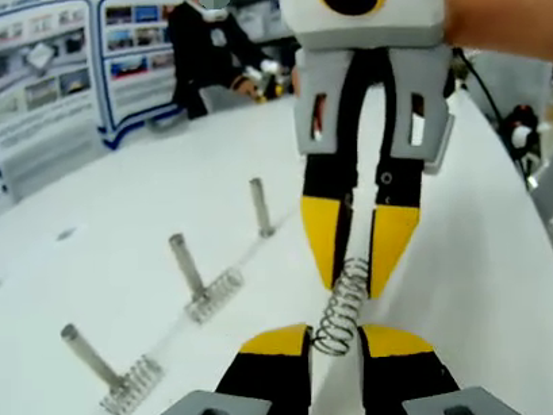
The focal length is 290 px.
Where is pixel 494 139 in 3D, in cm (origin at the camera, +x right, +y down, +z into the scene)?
(42.0, -13.1, 43.1)

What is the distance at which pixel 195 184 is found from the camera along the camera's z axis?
1.485ft

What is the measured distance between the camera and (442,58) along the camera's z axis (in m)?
0.108

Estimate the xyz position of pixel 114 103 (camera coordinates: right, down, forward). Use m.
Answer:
(-1.296, -0.761, 1.872)

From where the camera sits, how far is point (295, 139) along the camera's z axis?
0.599m

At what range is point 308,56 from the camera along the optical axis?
14.1 cm

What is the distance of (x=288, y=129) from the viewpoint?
2.348 ft

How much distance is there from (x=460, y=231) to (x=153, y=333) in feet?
0.892

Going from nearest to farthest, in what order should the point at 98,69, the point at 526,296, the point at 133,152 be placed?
the point at 526,296 < the point at 133,152 < the point at 98,69

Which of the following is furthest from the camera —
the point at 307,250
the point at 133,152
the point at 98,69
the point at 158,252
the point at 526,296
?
the point at 98,69

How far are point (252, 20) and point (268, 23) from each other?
0.196 meters

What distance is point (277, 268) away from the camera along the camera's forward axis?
0.766ft

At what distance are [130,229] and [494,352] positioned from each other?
395 millimetres

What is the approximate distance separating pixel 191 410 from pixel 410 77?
153mm

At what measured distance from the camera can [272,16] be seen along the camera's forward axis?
7.321 ft

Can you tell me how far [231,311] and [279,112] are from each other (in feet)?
2.868

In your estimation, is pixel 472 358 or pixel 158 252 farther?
pixel 158 252

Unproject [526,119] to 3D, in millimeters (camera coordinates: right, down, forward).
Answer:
(848, -301, 675)

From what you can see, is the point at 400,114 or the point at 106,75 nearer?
the point at 400,114

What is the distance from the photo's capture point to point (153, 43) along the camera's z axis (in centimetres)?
200.3

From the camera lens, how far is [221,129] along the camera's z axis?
0.876 meters

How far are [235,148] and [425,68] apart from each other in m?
0.540

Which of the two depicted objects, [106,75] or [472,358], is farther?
[106,75]
